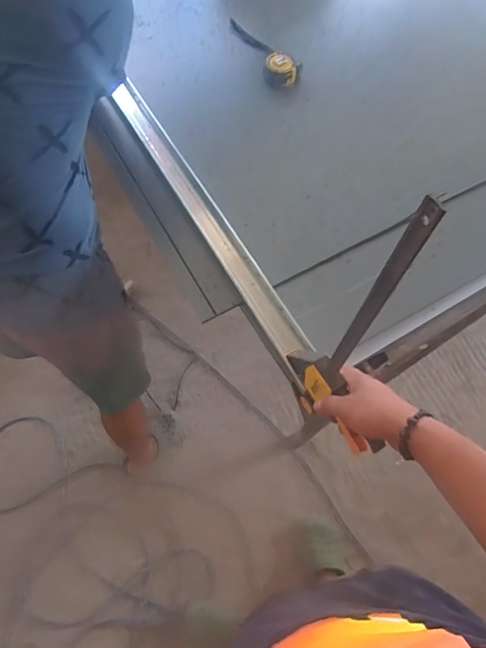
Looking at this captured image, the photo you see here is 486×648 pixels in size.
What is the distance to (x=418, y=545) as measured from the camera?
4.329 feet

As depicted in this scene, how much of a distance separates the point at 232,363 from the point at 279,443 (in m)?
0.314

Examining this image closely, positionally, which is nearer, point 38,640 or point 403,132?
point 403,132

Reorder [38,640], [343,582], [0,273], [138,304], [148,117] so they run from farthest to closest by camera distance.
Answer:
[138,304], [38,640], [148,117], [0,273], [343,582]

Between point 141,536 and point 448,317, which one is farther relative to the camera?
point 141,536

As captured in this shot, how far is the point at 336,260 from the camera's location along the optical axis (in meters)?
0.759

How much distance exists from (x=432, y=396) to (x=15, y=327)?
4.448 ft

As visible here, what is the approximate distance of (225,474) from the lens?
1.464 metres

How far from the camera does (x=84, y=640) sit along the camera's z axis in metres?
1.252

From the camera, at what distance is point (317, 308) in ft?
2.453

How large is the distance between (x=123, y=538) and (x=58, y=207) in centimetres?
110.3

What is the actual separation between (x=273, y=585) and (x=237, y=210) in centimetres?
111.2

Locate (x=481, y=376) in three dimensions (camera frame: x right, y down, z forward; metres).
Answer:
(0.865, 0.190, 1.616)

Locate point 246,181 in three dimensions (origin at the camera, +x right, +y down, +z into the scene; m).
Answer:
(0.006, -0.257, 0.805)

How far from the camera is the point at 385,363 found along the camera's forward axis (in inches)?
28.53

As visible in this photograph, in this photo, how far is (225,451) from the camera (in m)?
1.485

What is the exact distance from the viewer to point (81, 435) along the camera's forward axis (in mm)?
1469

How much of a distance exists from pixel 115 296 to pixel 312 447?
88.1 centimetres

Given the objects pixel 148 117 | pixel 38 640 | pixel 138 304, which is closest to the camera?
pixel 148 117

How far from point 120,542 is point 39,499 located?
0.300m

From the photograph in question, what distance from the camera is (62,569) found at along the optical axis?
133.6 centimetres

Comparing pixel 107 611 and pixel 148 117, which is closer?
pixel 148 117

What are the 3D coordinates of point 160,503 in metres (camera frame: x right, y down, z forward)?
(-0.266, 0.579, 1.436)
